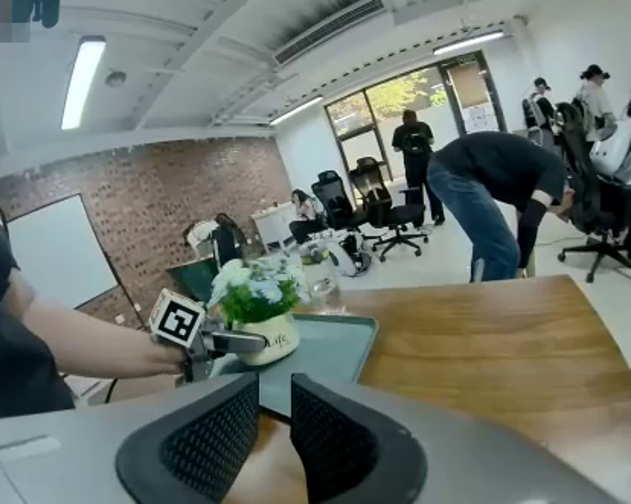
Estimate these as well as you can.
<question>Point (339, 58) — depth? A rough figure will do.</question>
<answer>3.5 m</answer>
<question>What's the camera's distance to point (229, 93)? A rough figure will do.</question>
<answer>3.2 m</answer>
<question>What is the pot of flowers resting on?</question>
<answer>The pot of flowers is on a flat tray on the table.</answer>
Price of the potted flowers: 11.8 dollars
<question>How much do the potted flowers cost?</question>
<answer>11.8 dollars</answer>
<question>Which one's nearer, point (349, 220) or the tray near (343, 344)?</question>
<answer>The tray near (343, 344)</answer>
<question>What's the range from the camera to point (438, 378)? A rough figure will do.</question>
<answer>0.3 m</answer>
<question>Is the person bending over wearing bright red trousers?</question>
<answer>No, the person bending over is wearing blue jeans.</answer>
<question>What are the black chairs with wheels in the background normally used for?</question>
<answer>Sitting on, usually at a desk</answer>
